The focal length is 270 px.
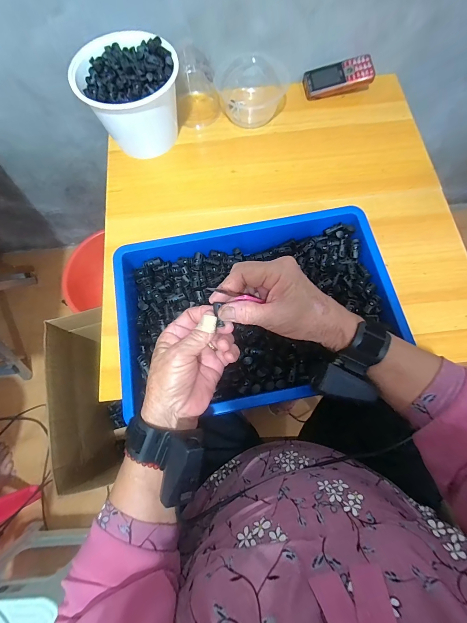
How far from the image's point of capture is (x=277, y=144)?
520mm

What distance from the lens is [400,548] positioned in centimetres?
23.5

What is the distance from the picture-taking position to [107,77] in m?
0.432

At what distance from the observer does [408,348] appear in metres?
0.280

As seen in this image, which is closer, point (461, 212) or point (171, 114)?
point (171, 114)

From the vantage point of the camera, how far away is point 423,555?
0.764 feet

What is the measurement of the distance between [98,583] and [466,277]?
607 millimetres

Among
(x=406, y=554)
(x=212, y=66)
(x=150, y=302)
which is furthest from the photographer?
(x=212, y=66)

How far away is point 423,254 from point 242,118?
42.4 centimetres

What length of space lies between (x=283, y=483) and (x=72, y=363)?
0.609 metres

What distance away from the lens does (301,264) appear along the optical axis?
414 millimetres

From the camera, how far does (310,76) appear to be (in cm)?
54.7

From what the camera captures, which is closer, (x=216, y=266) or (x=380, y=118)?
(x=216, y=266)

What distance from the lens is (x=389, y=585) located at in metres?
0.213

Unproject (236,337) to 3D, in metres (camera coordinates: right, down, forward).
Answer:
(0.004, 0.034, 0.358)

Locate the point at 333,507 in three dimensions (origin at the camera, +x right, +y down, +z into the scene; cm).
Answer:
(10.7, 20.9, 28.6)

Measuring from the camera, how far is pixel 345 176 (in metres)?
0.490

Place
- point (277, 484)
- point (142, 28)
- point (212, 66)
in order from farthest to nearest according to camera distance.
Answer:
point (212, 66)
point (142, 28)
point (277, 484)

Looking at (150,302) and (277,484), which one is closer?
(277,484)

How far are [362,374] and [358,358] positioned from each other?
1.8 cm

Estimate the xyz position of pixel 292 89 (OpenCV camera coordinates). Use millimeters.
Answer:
(122, -461, 557)

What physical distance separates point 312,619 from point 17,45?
2.773 ft

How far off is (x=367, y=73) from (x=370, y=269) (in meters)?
0.439
